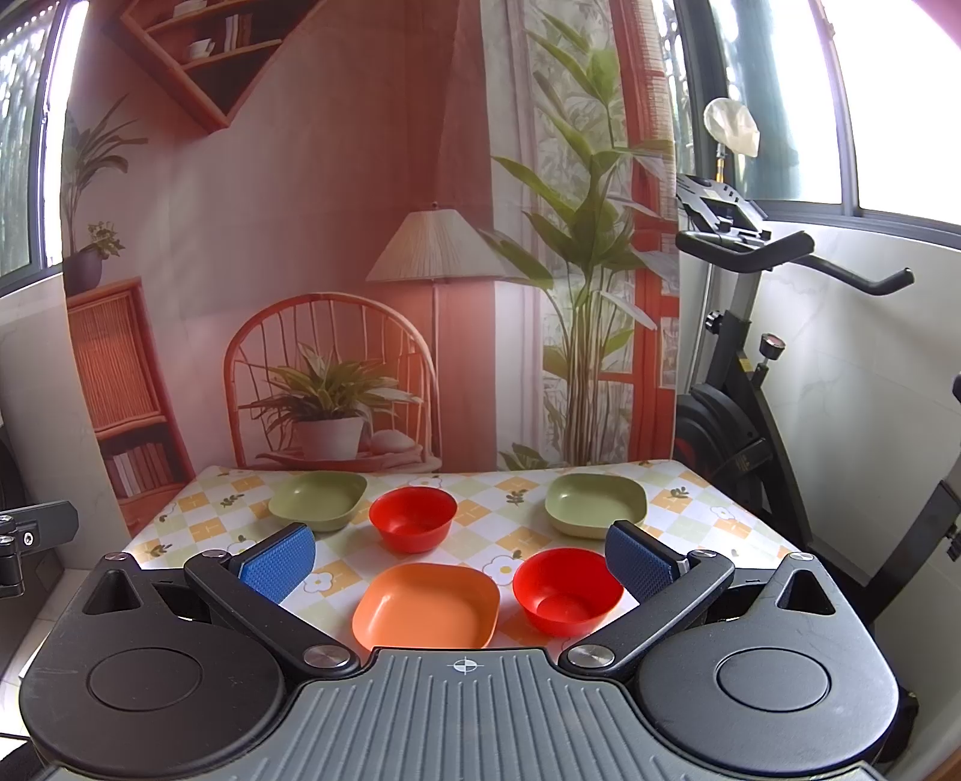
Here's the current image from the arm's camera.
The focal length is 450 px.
### A vertical line starts at the photo's centre and slides sideways. To reach a side edge without ever crossing the green dish at pixel (322, 500), which way should it slide, right or left?
right

### Would you be wrong to say the green dish at pixel (322, 500) is in neither the centre nor the left of the picture?
yes

